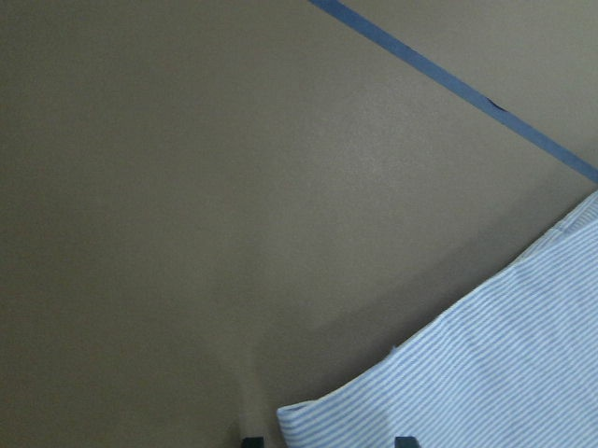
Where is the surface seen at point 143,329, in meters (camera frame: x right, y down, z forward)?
(-0.054, 0.036, 0.151)

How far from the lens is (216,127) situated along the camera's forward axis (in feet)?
0.575

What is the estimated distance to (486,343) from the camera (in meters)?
0.191

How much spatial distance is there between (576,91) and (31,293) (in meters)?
0.309

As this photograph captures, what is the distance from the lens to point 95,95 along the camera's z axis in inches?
6.33

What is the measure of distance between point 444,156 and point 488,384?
0.109 meters

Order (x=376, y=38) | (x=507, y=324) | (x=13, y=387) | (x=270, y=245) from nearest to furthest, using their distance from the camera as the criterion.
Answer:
1. (x=13, y=387)
2. (x=270, y=245)
3. (x=507, y=324)
4. (x=376, y=38)

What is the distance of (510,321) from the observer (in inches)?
7.76

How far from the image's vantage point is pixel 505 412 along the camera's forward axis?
0.192 m

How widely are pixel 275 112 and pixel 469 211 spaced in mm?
109

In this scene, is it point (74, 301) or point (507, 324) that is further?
point (507, 324)

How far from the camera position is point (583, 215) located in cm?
24.1

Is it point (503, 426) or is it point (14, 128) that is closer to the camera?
point (14, 128)

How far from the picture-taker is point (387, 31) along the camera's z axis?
0.221 metres

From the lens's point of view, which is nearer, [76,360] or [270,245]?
[76,360]

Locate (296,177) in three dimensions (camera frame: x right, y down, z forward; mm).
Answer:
(-1, -21, 185)

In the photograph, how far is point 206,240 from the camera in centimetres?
16.4

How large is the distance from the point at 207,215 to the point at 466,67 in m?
0.166

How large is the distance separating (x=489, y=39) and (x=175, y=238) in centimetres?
21.0

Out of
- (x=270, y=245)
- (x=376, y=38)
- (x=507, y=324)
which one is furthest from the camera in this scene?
(x=376, y=38)

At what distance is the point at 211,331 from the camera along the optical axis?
0.159 metres

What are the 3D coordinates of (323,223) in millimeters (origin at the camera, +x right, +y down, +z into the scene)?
(10, -1, 186)

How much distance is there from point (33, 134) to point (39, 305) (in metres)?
0.059
